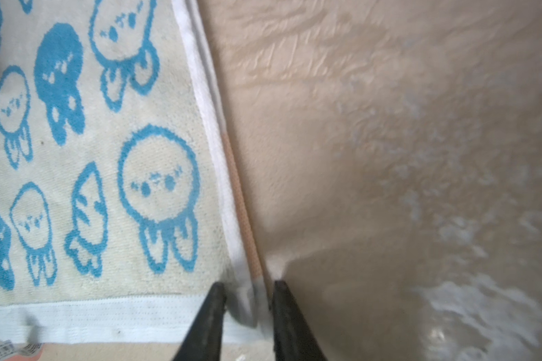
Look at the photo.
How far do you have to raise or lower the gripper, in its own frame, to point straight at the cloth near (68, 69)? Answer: 7.3 cm up
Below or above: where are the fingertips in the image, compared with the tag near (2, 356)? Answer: above
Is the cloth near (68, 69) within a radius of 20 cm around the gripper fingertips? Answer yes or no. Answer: yes
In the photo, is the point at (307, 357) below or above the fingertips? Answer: below
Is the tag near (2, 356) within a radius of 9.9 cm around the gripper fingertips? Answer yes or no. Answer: no
